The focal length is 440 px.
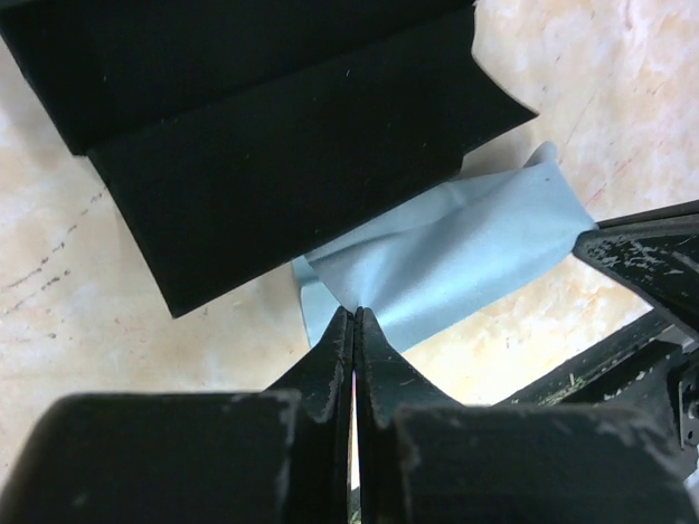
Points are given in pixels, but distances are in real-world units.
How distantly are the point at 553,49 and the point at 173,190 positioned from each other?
19.3 centimetres

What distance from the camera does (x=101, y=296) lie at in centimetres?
14.6

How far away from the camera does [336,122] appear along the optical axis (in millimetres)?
162

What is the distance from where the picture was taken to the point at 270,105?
152mm

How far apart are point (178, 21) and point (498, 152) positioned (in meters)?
0.147

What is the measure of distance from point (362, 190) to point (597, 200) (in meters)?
0.171

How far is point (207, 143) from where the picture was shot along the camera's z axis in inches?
5.73

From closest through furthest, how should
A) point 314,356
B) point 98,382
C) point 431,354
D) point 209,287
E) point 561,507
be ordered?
point 561,507 < point 314,356 < point 209,287 < point 98,382 < point 431,354

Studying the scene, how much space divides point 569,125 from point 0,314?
26.0 centimetres

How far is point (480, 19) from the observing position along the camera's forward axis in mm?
194

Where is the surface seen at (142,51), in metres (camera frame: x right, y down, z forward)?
(-0.066, -0.067, 0.138)

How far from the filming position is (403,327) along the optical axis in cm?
15.6

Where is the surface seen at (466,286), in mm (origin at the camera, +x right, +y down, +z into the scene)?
(44, 9, 163)

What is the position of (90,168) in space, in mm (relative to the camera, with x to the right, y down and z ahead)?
(-83, -30, 139)

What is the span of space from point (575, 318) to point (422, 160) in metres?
0.163

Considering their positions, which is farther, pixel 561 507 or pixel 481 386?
pixel 481 386

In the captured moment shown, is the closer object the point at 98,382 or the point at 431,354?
the point at 98,382

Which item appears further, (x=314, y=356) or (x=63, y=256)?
(x=63, y=256)

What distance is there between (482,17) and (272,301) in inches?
6.15

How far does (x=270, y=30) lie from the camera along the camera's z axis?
15.3 centimetres

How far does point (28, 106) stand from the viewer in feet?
0.426

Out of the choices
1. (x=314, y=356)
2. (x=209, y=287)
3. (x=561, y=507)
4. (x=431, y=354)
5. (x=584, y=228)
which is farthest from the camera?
(x=431, y=354)

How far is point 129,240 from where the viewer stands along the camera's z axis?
14.7 centimetres
